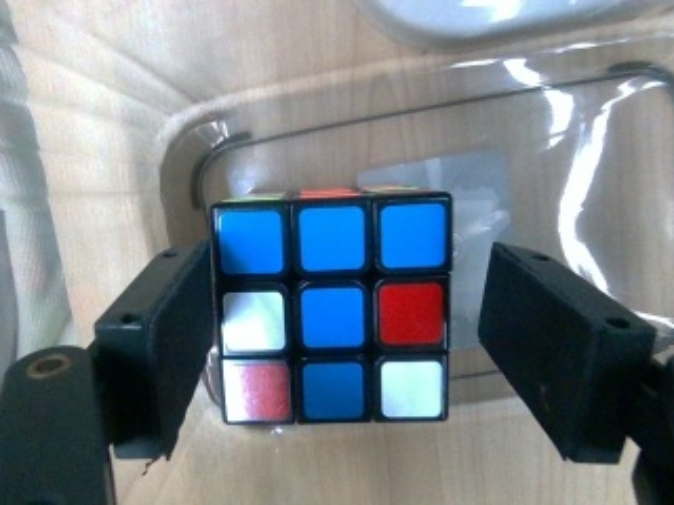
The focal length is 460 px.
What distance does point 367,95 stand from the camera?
15.9 centimetres

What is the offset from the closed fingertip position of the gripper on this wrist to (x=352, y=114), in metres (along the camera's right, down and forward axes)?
(0.005, -0.054, 0.047)

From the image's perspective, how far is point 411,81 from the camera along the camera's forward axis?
15.8 cm

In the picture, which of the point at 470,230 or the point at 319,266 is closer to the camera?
the point at 319,266

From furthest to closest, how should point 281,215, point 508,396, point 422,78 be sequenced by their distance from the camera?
point 508,396
point 422,78
point 281,215

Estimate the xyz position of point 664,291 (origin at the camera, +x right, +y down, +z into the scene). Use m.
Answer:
(0.119, 0.014, 0.175)

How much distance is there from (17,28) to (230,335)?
145 millimetres

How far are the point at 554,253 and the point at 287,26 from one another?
4.87 inches

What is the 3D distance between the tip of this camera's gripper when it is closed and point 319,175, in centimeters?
6.1

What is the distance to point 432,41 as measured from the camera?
0.156 m

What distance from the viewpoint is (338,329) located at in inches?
3.59

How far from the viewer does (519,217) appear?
0.552 feet

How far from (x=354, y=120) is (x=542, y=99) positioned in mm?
64

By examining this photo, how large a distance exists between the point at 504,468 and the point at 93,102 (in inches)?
8.24

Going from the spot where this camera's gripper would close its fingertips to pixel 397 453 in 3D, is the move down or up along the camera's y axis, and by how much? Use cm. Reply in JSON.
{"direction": "down", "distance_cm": 7.4}

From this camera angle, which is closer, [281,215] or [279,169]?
[281,215]

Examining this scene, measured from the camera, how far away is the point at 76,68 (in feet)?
0.505

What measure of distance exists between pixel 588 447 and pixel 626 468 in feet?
0.478

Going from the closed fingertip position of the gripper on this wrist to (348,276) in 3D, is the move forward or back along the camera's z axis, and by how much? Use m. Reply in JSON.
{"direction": "back", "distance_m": 0.023}

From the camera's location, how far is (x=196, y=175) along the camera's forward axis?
16.1cm

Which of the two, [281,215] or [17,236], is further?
[17,236]

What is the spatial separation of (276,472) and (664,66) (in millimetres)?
203

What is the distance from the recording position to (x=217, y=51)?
0.505 ft

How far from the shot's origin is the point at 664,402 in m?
0.066

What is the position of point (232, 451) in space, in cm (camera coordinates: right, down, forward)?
(-4.2, 8.0, 18.1)

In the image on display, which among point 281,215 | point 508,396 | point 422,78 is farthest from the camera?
point 508,396

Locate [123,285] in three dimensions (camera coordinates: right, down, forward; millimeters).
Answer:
(-81, 12, 167)
